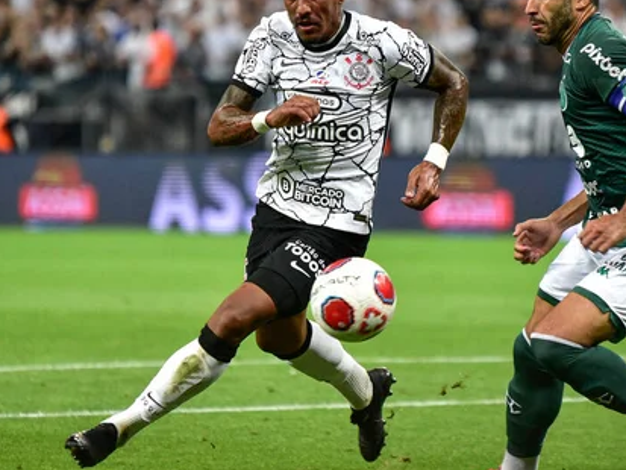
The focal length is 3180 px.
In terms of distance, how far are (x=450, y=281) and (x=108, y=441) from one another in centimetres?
1988

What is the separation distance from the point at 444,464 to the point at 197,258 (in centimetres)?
2270

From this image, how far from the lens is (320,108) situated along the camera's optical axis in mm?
14230

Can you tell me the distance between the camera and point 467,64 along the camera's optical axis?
4623 cm

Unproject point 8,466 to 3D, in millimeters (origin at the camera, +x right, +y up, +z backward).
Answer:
(-1371, -1040, -14329)

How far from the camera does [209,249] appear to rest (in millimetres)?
39940

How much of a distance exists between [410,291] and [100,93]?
52.1 feet

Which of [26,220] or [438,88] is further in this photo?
[26,220]

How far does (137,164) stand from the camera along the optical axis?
45.2 meters

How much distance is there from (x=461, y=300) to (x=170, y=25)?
2042cm

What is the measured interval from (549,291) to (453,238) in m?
30.5

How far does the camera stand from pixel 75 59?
48607 millimetres

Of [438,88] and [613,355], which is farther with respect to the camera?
[438,88]

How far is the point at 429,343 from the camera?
23897 millimetres

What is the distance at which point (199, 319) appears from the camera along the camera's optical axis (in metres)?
26.7

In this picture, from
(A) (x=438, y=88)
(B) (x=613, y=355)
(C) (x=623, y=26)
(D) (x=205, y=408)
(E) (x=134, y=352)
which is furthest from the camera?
(C) (x=623, y=26)

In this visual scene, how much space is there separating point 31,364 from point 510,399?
8.34 metres

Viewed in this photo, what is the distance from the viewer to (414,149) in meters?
44.7

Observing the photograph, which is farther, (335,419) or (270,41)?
(335,419)

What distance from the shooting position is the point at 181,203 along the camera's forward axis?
148ft

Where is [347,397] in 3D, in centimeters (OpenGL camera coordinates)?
(17, -79, -1540)

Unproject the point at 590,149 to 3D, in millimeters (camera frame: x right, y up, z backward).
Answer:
(1122, 346, -12872)

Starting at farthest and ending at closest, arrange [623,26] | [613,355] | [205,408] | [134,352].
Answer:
[623,26]
[134,352]
[205,408]
[613,355]
